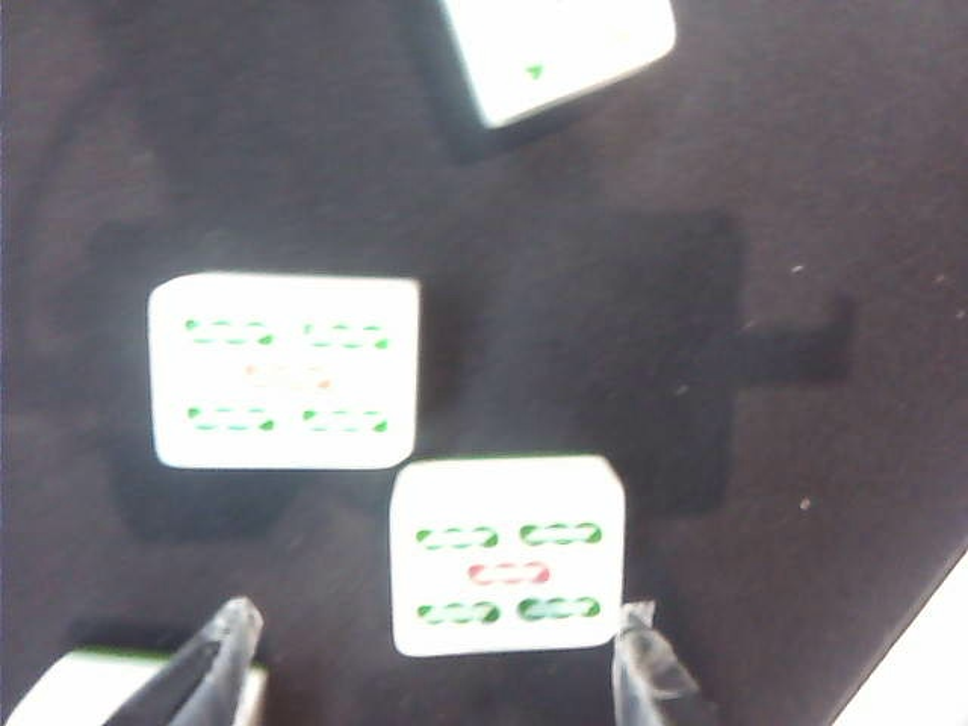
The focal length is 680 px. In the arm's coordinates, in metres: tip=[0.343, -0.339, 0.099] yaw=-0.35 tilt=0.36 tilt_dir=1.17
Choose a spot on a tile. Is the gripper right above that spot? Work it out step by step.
Tile: pixel (507, 555)
Where the gripper would land: (444, 534)
Error right in the picture ~ 0.012 m
Error up in the picture ~ -0.004 m
Picture right, in the arm's axes = (cos(yaw), sin(yaw)) = (cos(-0.35), sin(-0.35)) = (0.939, -0.343)
Picture up, in the arm's axes = (-sin(yaw), cos(yaw)) = (0.343, 0.939)
Move = error right * picture right + error up * picture up = 0.012 * (0.939, -0.343) + (-0.004) * (0.343, 0.939) = (0.010, -0.008) m
Target = tip + move = (0.343, -0.339) + (0.010, -0.008) = (0.353, -0.347) m
Distance to move = sqrt(0.010**2 + (-0.008)**2) = 0.013 m
Lined up (within 0.02 m)? 0.013 < 0.02, so yes
